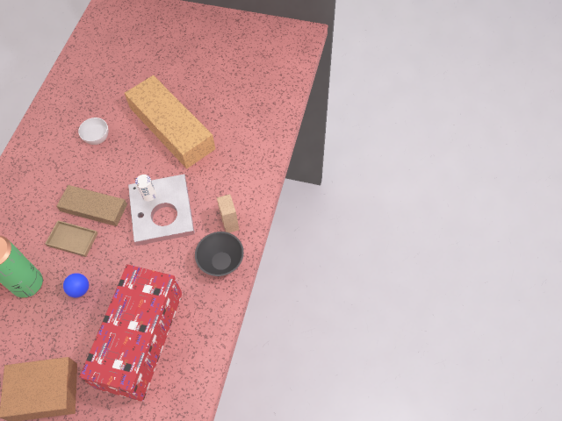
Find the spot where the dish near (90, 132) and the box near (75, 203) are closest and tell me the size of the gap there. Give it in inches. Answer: 3.9
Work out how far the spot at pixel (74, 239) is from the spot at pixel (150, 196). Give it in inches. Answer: 5.9
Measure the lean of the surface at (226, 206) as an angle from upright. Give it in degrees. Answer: 90
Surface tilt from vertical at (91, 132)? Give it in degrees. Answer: 89
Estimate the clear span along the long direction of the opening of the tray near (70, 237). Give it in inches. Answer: 2.8
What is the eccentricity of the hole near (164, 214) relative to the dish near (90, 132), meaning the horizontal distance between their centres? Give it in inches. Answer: 9.4
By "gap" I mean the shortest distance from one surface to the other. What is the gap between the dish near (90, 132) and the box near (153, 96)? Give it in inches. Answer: 2.3
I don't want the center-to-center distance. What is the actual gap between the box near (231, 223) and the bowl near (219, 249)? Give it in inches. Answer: 0.5
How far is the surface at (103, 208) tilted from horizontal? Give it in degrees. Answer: 0
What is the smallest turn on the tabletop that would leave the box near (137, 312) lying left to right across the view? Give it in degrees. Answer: 75
